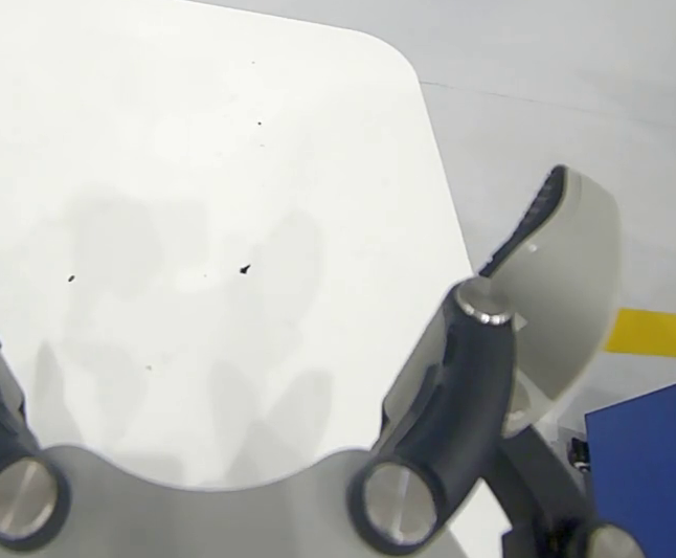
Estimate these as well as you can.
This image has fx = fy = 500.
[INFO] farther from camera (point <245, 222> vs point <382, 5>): point <382, 5>
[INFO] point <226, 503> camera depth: 6.5 cm
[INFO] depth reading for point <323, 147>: 34.0 cm
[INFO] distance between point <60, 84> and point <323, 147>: 18.5 cm
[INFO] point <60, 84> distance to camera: 28.9 cm
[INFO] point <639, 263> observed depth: 138.4 cm
